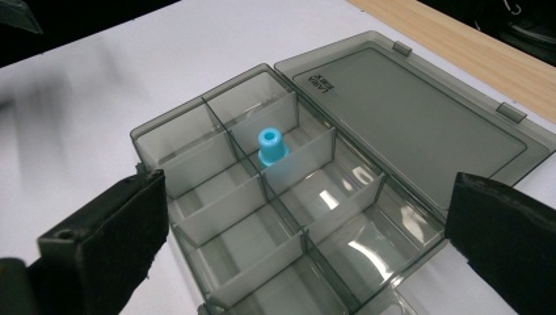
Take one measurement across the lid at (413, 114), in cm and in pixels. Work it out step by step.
True size ≈ 20.2 cm
Edge pixels: (317, 48), (512, 184)
Apparent size = √((512 − 317)² + (184 − 48)²) = 238 px
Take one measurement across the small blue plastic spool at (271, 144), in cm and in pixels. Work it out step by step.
True size ≈ 2.0 cm
Edge pixels: (259, 151), (282, 139)
Apparent size = √((282 − 259)² + (151 − 139)²) = 26 px
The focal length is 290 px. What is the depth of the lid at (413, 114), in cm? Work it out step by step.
Distance = focal length × true size / apparent size = 290 × 20.2 / 238 = 24.6 cm
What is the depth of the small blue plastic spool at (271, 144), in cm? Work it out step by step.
Distance = focal length × true size / apparent size = 290 × 2.0 / 26 = 22.3 cm
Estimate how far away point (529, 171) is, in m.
0.206
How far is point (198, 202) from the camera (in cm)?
22.9
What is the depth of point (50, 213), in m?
0.243
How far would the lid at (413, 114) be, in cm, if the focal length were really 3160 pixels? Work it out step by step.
Distance = focal length × true size / apparent size = 3160 × 20.2 / 238 = 268.2 cm
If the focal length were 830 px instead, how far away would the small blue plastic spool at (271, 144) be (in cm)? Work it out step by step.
Distance = focal length × true size / apparent size = 830 × 2.0 / 26 = 63.8 cm
